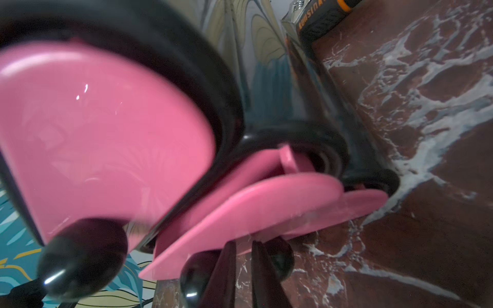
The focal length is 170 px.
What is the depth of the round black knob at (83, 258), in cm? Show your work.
Real size ≈ 2.8 cm
Edges: (67, 227), (100, 289)
Size in the image = √((100 − 67)² + (289 − 227)²) = 70 px
Distance = focal length × real size ÷ size in the image = 170 × 2.8 ÷ 70 = 6.8 cm
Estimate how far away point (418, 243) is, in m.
0.101
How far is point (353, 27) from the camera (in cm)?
17.9
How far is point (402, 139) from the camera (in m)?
0.121
